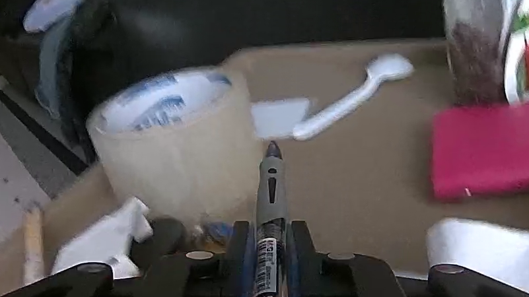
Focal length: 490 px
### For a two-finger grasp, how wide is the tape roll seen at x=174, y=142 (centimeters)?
8.5

